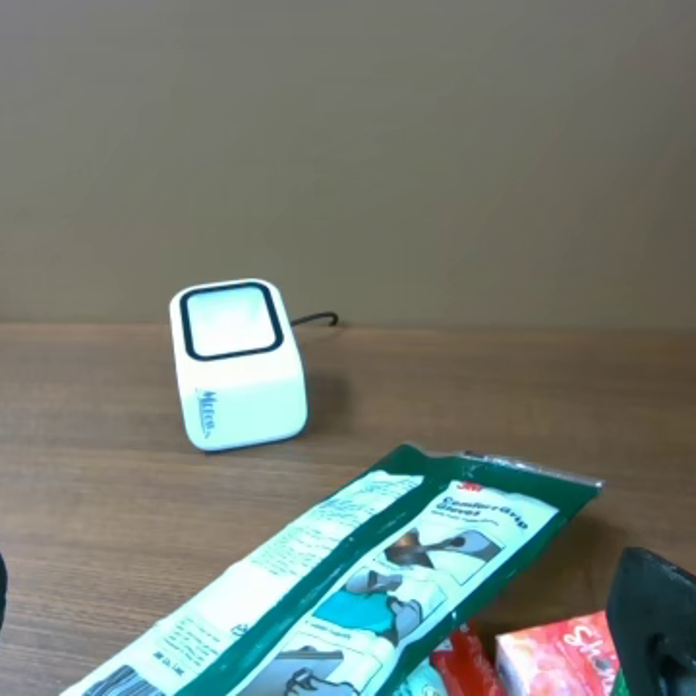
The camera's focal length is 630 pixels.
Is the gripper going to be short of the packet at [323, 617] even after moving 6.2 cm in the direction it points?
yes
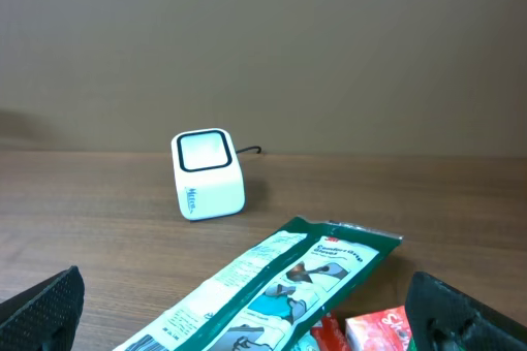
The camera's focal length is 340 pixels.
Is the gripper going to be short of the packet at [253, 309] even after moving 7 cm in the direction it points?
yes
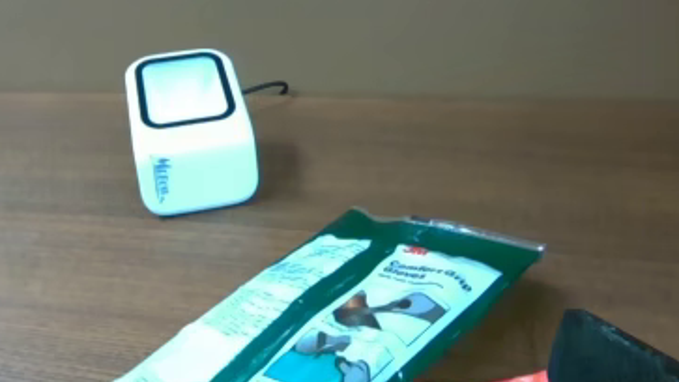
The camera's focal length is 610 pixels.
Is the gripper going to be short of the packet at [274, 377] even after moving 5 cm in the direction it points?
yes
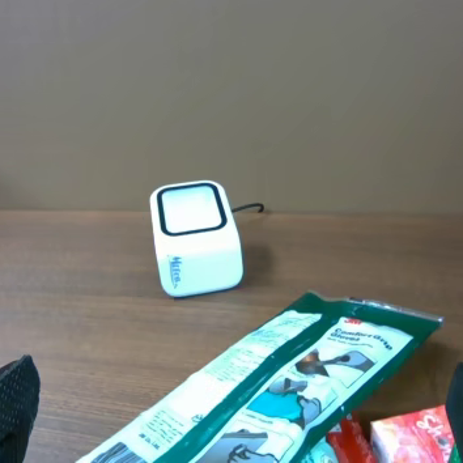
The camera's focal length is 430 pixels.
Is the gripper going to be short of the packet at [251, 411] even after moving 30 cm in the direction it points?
no
